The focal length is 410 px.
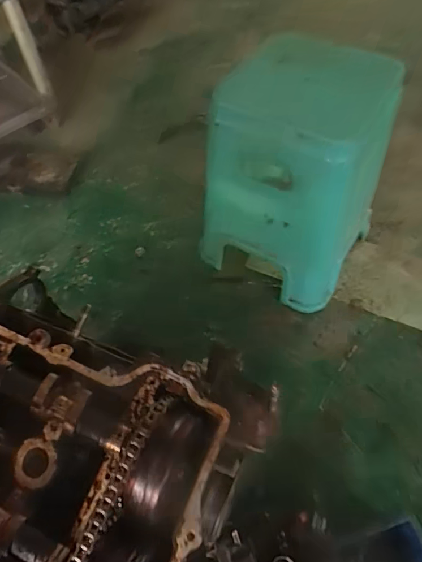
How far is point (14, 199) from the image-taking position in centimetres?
123.7

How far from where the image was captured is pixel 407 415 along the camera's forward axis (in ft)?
2.763

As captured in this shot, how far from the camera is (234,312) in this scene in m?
1.022

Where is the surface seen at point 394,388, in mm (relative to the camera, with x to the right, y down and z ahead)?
(390, 229, 873)

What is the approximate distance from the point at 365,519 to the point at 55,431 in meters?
0.599

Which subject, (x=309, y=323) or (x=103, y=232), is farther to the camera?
(x=103, y=232)

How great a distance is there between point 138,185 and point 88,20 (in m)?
0.740

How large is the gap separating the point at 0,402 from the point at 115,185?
0.978 meters

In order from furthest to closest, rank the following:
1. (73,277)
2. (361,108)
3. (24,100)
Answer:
1. (24,100)
2. (73,277)
3. (361,108)

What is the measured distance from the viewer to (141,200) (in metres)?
1.218

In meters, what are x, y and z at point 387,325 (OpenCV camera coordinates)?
(0.409, 0.104, 0.952)

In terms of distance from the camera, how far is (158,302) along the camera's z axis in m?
1.070

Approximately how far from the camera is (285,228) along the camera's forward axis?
860 millimetres

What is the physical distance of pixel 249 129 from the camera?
2.550 feet

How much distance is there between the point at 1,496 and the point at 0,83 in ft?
5.078

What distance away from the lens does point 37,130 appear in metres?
1.474

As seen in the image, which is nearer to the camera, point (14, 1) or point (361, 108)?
point (361, 108)

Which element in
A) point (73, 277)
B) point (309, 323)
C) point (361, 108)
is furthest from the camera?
point (73, 277)

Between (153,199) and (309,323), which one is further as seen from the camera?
(153,199)

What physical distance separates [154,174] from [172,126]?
233mm

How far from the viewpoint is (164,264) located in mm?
1115

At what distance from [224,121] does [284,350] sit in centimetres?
51.3

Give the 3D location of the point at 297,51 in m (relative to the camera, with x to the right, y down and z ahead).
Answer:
(0.168, -0.448, 0.799)
